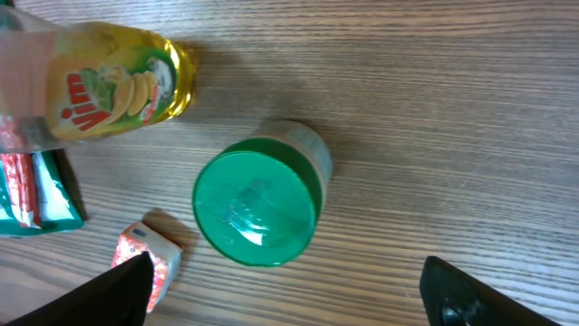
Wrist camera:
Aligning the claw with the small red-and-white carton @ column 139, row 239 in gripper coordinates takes 0.130 m left and 0.097 m down.
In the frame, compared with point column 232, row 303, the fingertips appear higher.
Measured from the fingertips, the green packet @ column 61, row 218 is 0.302 m away.
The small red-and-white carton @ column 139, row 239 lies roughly 0.210 m from the fingertips.
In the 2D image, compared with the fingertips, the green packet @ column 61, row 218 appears higher.
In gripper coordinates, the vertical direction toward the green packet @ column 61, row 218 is down.
